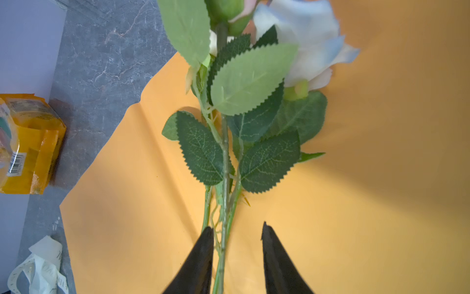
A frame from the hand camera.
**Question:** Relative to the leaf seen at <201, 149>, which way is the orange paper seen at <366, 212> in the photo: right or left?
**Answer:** right

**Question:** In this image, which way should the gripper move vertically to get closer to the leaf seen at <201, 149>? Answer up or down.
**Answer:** up

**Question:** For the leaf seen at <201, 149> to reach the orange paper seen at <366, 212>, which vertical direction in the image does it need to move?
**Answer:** down

